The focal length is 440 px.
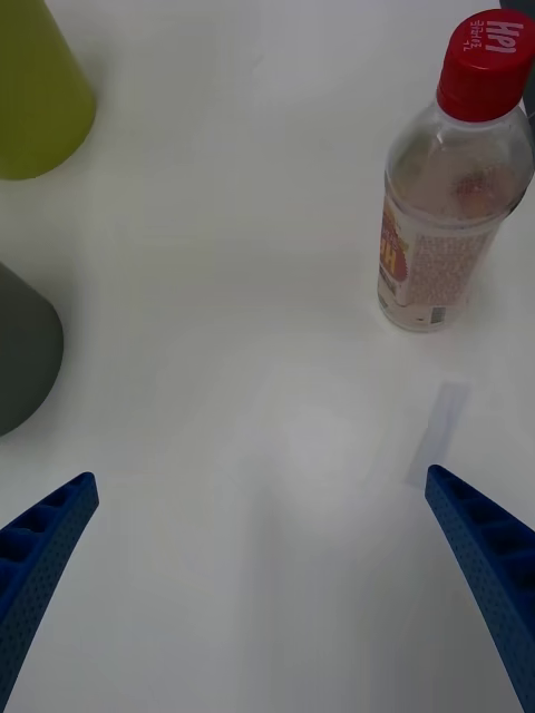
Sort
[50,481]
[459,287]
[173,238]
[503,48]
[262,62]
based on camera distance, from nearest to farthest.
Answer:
[503,48] < [459,287] < [50,481] < [173,238] < [262,62]

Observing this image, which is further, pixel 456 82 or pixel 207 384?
pixel 207 384

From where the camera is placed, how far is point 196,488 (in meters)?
0.34

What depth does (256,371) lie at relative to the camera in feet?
1.17

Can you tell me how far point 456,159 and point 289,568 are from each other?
27.1 cm

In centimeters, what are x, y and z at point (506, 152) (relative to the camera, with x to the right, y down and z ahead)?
(10.1, -8.7, 18.3)

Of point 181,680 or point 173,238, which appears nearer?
point 181,680

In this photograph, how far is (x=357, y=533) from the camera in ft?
1.00

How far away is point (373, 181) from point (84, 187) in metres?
0.30

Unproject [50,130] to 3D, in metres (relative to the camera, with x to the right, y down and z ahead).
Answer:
(-0.222, -0.236, 0.449)

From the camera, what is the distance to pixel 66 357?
0.40 m

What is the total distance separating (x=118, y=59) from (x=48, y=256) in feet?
0.85

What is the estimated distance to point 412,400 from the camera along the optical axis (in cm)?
32.6

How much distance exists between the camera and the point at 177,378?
369mm

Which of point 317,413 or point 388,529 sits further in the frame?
point 317,413

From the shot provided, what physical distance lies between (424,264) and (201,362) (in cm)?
19.7

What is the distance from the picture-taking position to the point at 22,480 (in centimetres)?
37.0

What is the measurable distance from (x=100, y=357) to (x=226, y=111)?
279 millimetres

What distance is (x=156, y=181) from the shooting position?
43.9 centimetres

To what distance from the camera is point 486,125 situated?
17.4 centimetres

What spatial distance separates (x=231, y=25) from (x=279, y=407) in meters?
0.43

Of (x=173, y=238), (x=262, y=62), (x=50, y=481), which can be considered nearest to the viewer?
(x=50, y=481)

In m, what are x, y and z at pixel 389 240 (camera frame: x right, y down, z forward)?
(0.074, -0.071, 0.261)
